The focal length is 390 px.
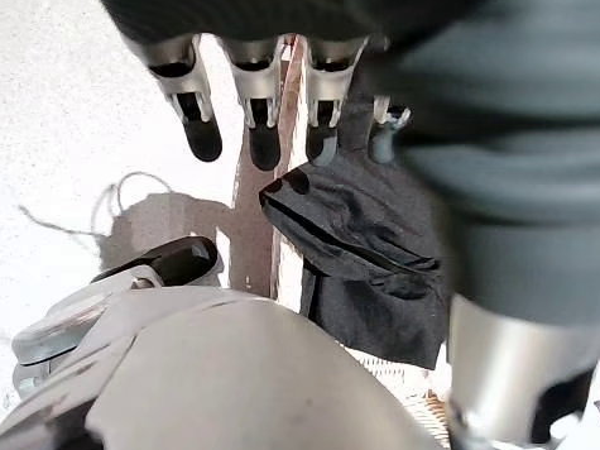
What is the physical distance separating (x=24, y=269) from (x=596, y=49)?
72.5 centimetres

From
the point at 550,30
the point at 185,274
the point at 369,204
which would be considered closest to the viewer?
the point at 550,30

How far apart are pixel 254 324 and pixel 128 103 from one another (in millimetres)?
638

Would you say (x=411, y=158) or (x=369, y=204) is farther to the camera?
(x=369, y=204)

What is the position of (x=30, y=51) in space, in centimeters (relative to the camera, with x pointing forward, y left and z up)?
(62.7, 42.2, 27.1)

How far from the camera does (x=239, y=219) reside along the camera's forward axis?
68.4 centimetres

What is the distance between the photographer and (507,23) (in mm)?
48

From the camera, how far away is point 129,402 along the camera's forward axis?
0.098 m

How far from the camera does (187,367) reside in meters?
0.106

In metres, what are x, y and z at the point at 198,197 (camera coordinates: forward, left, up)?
(0.671, 0.172, 0.046)

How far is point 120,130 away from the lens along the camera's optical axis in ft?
2.126

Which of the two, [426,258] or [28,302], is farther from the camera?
[28,302]

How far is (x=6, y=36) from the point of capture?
0.620 metres

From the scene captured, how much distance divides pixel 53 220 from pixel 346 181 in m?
0.518

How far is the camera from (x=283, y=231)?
0.332 meters

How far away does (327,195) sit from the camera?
0.317 m

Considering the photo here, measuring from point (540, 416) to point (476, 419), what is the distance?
12 millimetres
